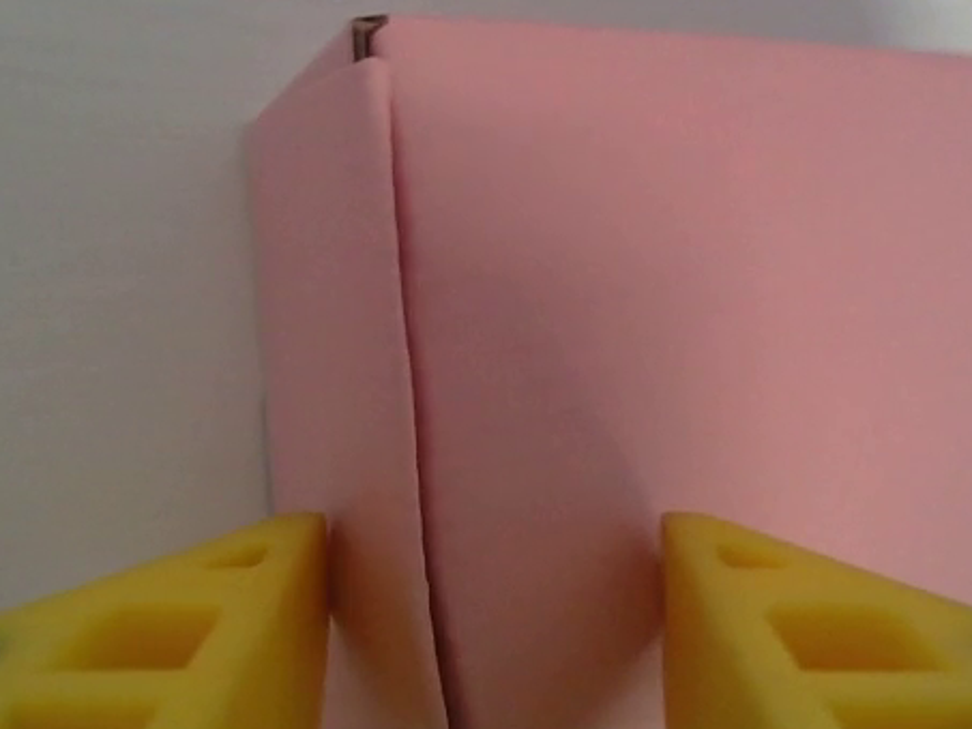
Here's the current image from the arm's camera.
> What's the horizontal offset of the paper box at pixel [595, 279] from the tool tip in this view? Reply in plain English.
For the paper box: 0.9 centimeters to the right.
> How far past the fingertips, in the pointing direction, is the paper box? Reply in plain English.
Estimated 1.1 centimeters.
